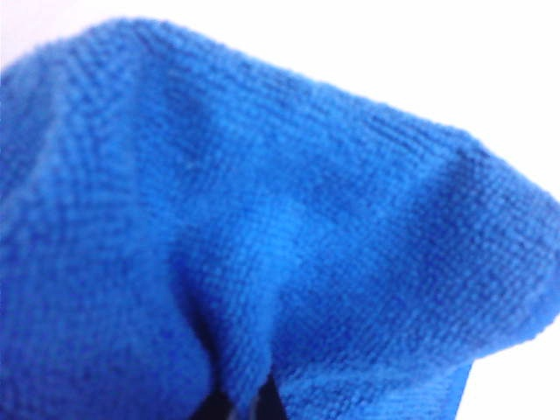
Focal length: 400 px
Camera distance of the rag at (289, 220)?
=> about 82 mm
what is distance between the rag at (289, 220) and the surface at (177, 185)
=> about 24 mm
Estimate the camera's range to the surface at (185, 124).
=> about 67 mm
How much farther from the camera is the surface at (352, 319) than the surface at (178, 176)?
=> about 21 mm
